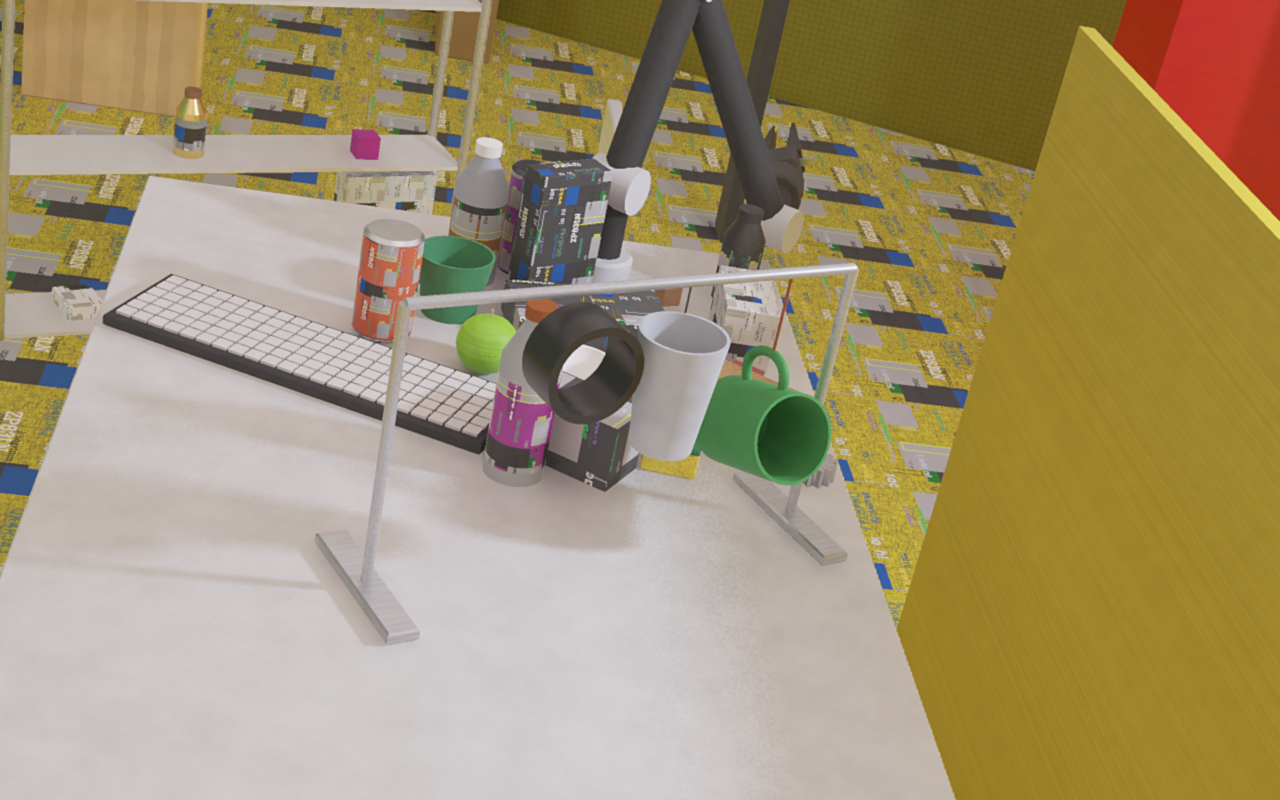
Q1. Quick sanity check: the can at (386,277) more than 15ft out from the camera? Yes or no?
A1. No

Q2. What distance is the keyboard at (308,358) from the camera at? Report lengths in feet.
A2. 6.4ft

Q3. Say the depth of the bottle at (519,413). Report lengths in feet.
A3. 5.9ft

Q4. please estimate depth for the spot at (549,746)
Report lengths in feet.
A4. 4.9ft

